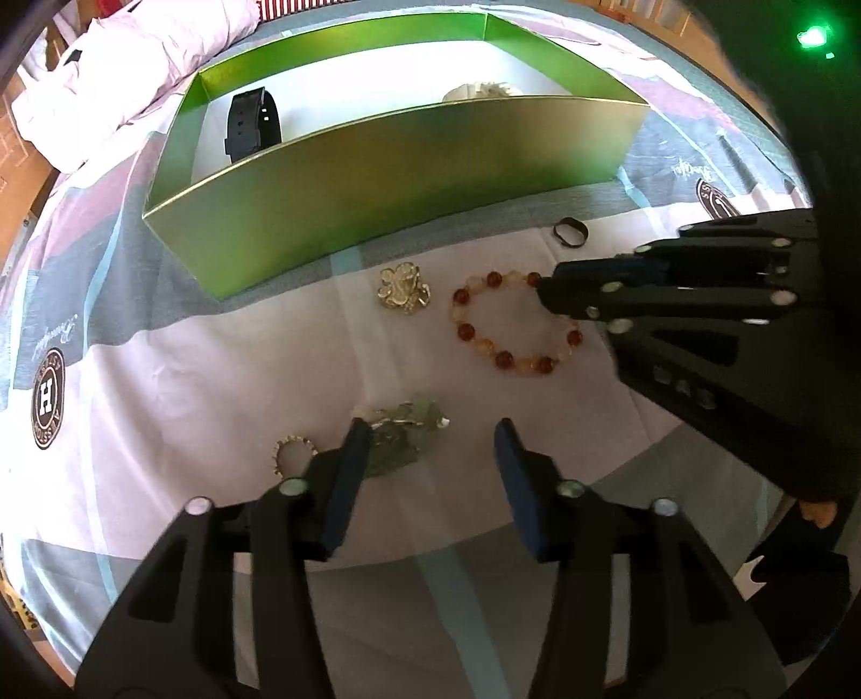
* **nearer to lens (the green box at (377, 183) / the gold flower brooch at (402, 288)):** green box
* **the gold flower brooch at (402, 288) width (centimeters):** 2.2
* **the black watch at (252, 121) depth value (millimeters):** 134
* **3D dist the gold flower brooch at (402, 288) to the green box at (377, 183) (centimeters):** 5.0
